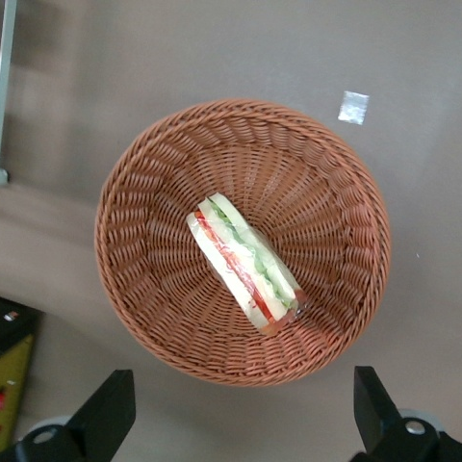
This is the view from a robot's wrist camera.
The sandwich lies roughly 17.4 centimetres from the fingertips.
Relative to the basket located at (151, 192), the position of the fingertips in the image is lower.
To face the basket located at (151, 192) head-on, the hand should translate 11.3 centimetres to the left and 5.9 centimetres up.
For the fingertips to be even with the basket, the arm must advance 25.0 centimetres.
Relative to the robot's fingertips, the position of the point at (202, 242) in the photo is higher.
